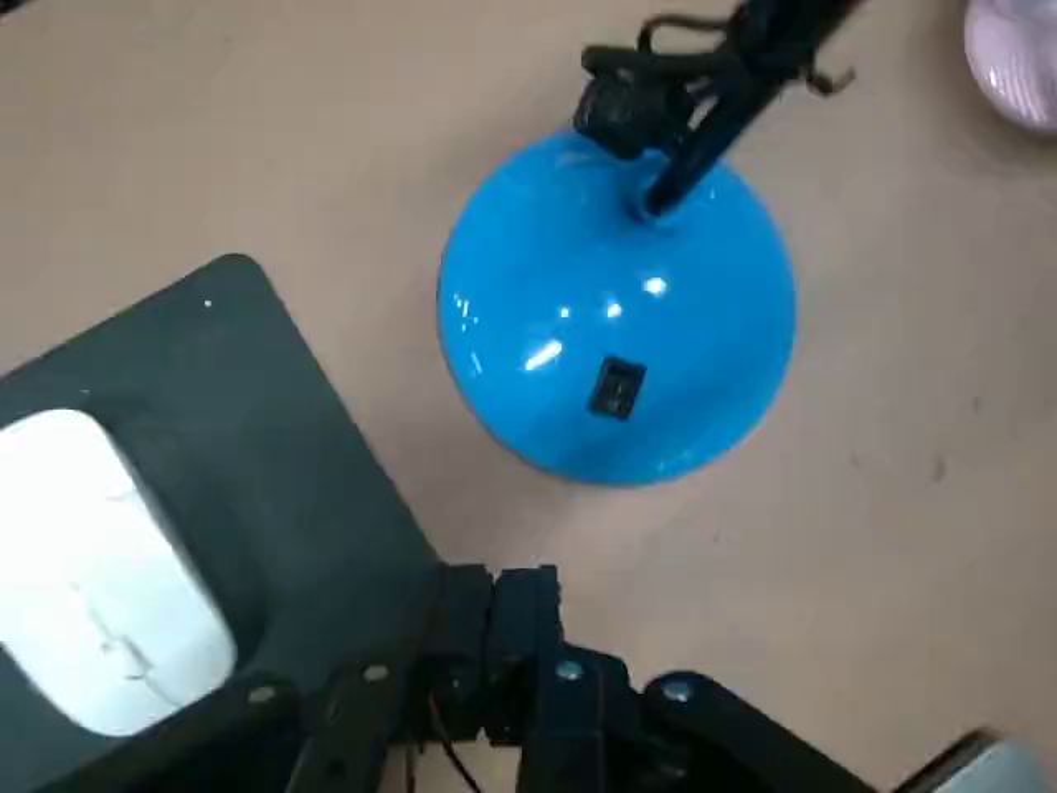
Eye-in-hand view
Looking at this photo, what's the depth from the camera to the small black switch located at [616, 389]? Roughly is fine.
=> 8 in
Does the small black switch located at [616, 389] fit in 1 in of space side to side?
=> Yep
